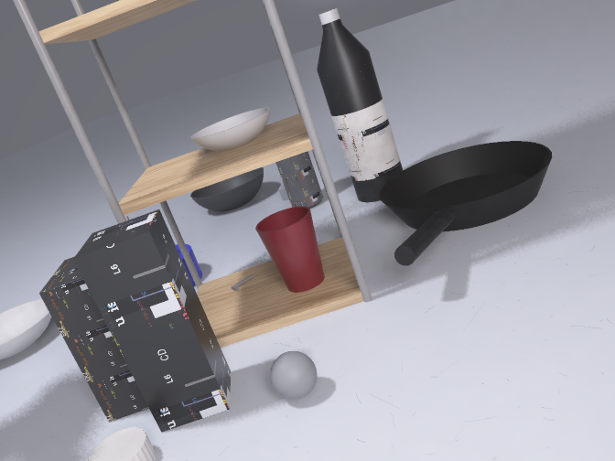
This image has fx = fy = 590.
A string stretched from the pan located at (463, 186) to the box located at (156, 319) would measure 55.6 centimetres.
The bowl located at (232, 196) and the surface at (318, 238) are 32.3 centimetres apart.
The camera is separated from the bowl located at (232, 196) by 118.6 centimetres.
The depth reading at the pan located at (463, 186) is 91.6 centimetres.
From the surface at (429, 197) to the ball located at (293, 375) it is 47.3 centimetres.
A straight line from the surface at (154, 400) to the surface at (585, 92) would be 102.1 centimetres long.
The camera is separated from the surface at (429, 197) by 92.0 centimetres.
